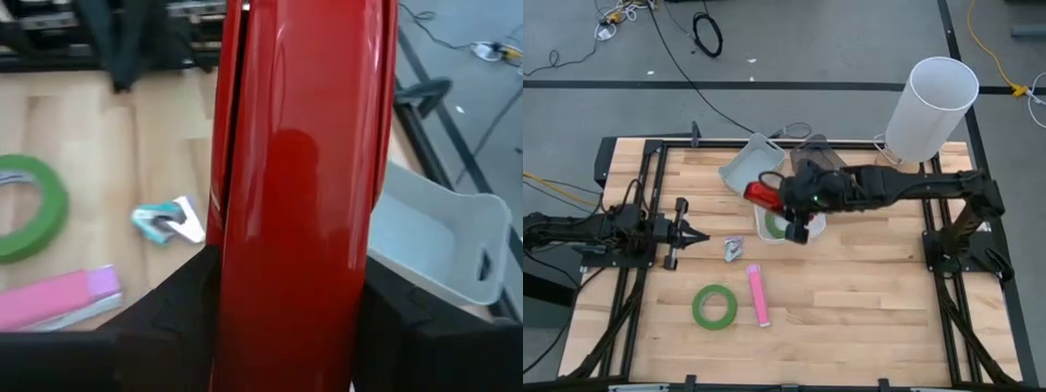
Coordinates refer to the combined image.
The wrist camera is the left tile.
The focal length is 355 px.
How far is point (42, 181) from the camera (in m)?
0.39
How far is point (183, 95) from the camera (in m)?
0.50
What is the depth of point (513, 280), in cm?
139.2
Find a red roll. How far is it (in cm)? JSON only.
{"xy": [297, 186], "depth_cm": 7.1}
